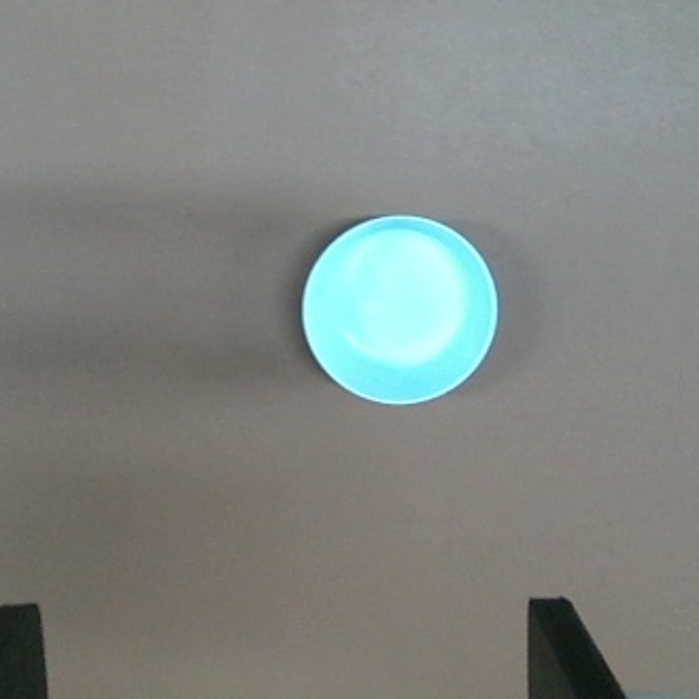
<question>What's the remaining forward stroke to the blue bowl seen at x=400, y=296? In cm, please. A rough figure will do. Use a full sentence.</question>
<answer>For the fingertips to be even with the blue bowl seen at x=400, y=296, the arm must advance 39 centimeters.</answer>
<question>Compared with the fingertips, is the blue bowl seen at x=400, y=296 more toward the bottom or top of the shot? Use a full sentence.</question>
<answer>The blue bowl seen at x=400, y=296 is closer to the top edge than the fingertips.</answer>
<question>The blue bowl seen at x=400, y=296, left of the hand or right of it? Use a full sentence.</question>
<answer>To reach the blue bowl seen at x=400, y=296, the hand has to go right.</answer>
